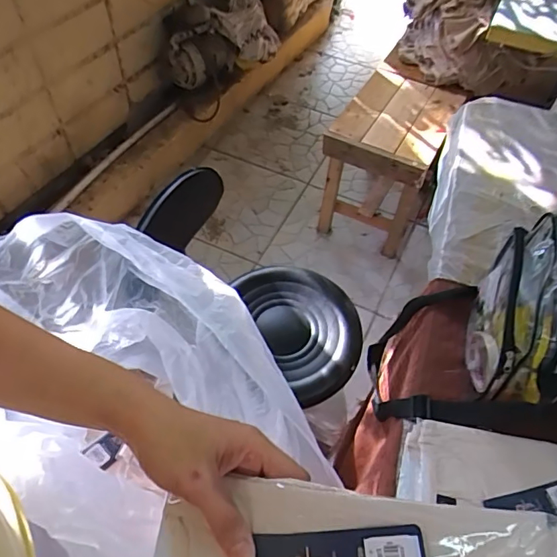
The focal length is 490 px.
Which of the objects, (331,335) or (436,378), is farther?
(331,335)

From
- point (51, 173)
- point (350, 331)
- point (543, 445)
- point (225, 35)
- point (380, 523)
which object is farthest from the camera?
point (225, 35)

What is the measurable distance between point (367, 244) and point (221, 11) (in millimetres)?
957

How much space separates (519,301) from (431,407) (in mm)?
187

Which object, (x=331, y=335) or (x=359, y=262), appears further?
(x=359, y=262)

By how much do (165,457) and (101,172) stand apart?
4.939 feet

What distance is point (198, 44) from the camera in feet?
6.03

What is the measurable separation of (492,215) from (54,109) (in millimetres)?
1288

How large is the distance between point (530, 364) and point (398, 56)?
1.28m

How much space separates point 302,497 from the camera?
1.056 ft

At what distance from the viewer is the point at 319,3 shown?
2338mm

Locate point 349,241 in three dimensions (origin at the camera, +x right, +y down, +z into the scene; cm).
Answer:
(24.6, -12.8, 170.2)

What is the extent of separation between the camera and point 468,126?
3.660ft

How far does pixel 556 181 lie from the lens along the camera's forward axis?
1034mm

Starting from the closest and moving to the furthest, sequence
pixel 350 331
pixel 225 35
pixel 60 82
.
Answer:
1. pixel 350 331
2. pixel 60 82
3. pixel 225 35

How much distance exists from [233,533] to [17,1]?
4.635 ft

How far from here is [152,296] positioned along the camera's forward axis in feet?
2.55

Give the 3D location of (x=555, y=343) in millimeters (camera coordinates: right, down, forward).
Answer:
(322, 75, 574)

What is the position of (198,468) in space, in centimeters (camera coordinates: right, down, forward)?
(-5.2, 12.4, 32.2)

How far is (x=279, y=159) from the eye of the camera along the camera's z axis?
192.5 centimetres

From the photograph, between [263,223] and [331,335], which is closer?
[331,335]

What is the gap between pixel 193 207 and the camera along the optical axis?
953mm

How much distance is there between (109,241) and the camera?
1.948ft
